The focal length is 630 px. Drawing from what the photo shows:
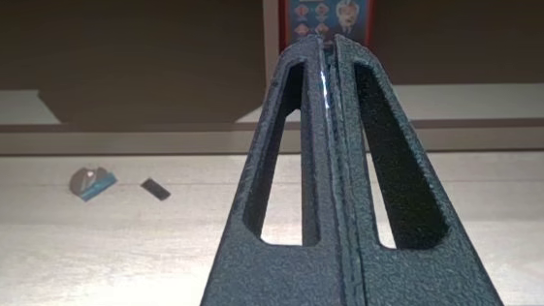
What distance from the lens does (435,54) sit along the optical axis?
1.005m

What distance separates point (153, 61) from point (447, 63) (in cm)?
47.0

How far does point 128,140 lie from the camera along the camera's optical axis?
956 mm

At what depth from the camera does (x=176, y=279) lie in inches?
33.36

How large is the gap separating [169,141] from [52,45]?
11.07 inches

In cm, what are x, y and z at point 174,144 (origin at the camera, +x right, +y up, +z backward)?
(-14.8, 1.5, -96.2)

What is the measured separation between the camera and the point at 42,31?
1065mm

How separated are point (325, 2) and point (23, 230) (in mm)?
537

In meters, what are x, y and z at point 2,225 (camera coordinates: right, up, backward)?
(-0.382, -0.101, -0.909)

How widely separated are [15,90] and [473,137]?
0.708 metres

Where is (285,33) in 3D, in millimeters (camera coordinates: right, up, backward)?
(20, 178, -919)

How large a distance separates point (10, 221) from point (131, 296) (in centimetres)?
22.7

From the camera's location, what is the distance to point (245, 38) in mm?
1038

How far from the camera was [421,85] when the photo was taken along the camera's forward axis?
963 mm

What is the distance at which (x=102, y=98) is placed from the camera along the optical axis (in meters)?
0.966

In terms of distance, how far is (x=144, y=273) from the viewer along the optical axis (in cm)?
85.5

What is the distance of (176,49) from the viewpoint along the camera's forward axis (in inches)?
40.44

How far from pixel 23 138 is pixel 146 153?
185 mm
